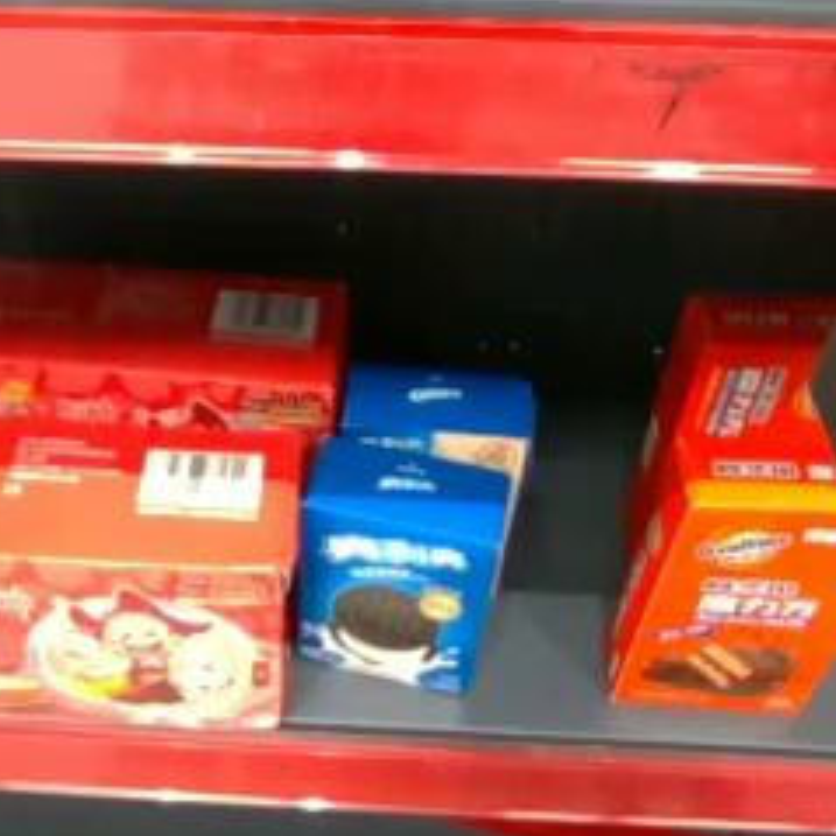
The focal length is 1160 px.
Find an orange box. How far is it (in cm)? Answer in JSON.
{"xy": [750, 589], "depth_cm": 52.8}
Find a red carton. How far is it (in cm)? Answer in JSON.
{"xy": [75, 592], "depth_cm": 51.7}
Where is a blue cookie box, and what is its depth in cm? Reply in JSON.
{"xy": [400, 505], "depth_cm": 53.5}
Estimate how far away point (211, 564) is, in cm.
49.7
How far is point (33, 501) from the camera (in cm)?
52.1
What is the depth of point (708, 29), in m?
0.287
